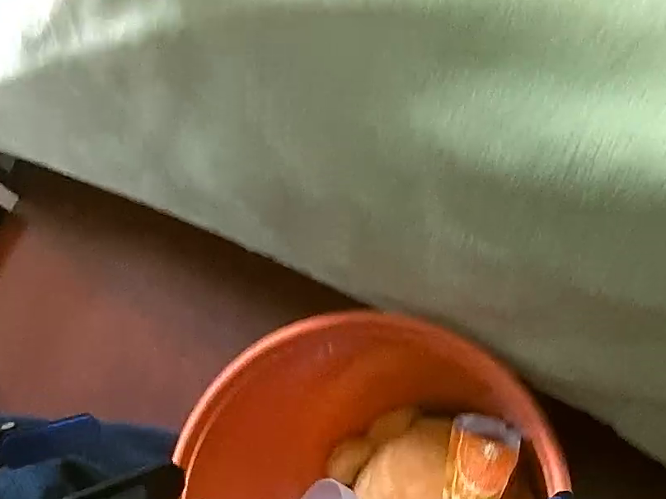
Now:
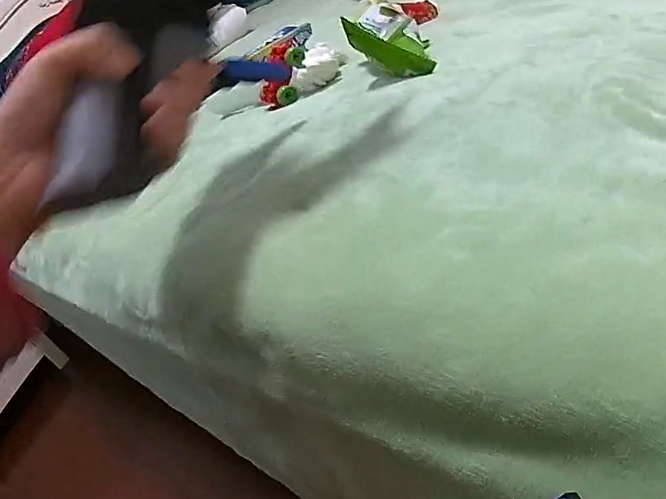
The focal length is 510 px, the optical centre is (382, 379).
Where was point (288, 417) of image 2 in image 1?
[191, 54]
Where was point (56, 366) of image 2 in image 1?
[6, 208]
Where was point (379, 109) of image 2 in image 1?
out of view
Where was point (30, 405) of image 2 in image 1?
out of view
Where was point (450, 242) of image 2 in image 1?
out of view
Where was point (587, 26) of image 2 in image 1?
out of view
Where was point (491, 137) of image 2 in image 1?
out of view
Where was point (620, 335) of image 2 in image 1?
out of view
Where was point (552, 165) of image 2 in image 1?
out of view
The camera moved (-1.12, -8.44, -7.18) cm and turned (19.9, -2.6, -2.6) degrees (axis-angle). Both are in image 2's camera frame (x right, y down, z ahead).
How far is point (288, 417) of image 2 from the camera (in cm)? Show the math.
In image 1: (191, 54)
Lens distortion: too large to triangulate
Estimated depth ≈ 25.9 cm
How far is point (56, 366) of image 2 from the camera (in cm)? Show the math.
In image 1: (6, 208)
Lens distortion: too large to triangulate
Estimated depth ≈ 146.4 cm
